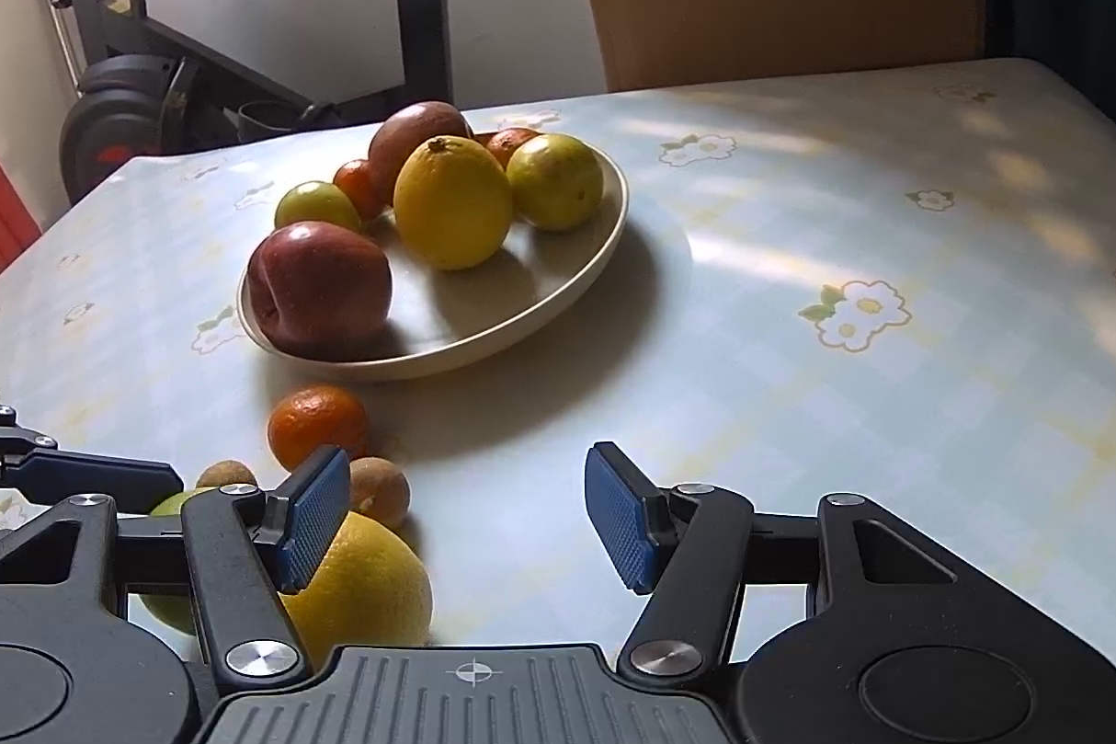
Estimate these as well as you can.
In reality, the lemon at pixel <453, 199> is 5.3 cm wide.
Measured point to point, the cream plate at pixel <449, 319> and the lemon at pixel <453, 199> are 5.3 cm apart.
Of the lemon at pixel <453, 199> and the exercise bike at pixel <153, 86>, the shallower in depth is the lemon.
